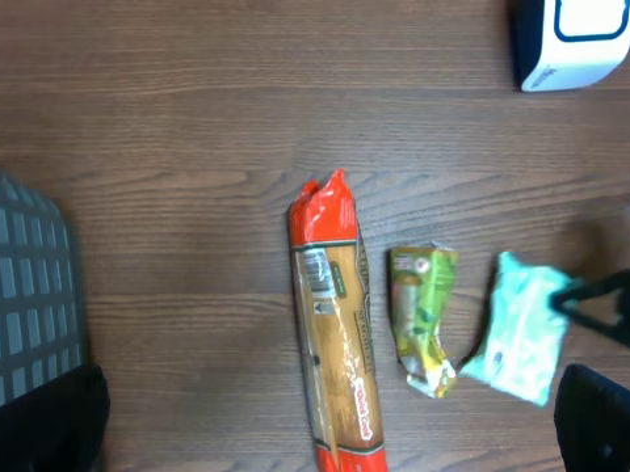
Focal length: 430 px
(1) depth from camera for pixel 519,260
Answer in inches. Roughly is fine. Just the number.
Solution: 17
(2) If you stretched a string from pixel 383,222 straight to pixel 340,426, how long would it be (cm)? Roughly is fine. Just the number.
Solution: 20
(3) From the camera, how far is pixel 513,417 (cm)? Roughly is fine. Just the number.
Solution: 43
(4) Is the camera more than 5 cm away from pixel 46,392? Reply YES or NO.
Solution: YES
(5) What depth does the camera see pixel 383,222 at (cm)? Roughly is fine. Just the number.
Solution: 44
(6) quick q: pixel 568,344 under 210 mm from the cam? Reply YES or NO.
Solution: NO
